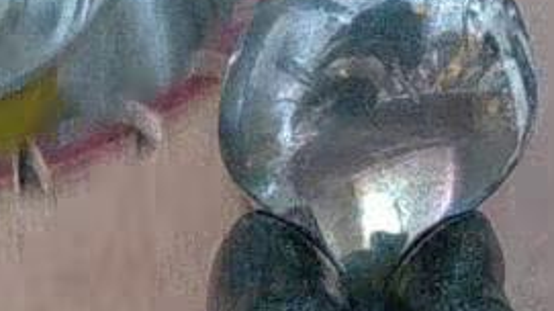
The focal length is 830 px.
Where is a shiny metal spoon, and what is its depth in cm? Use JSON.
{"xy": [381, 89], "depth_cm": 10.0}
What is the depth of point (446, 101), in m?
0.101
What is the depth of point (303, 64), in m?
0.101
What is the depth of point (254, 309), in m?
0.075
